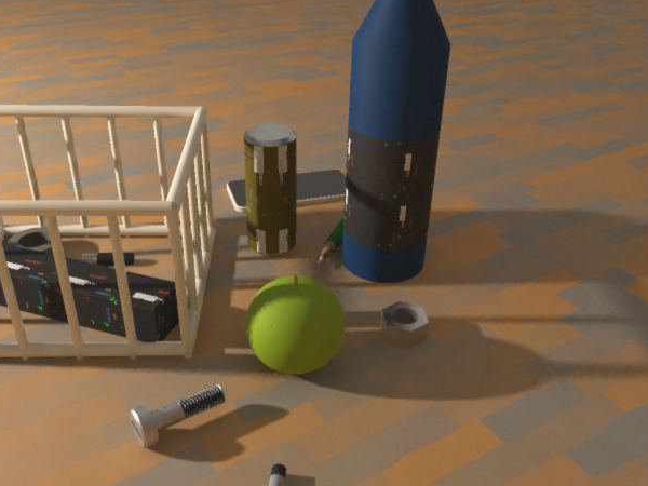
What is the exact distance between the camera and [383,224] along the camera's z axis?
65.1cm

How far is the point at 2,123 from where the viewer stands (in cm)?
102.2

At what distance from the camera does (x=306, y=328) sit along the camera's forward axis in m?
0.524

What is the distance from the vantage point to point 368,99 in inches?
23.45

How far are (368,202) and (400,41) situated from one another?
0.507ft

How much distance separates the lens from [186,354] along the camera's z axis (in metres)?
0.577

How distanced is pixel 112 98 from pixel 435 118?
0.700 meters

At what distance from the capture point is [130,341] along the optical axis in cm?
56.9

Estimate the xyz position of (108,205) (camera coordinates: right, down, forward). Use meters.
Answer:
(-0.160, -0.028, 0.500)

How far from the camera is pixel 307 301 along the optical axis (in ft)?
1.746

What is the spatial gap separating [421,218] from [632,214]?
327 millimetres

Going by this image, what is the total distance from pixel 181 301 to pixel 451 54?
3.391 ft

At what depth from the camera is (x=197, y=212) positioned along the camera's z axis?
0.623 metres

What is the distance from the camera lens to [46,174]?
0.878m

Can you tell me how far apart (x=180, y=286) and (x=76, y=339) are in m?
0.107

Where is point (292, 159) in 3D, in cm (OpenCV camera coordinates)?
(-3.2, -8.4, 67.4)

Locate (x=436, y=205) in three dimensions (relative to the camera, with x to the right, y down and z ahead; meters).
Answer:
(0.140, -0.046, 0.832)
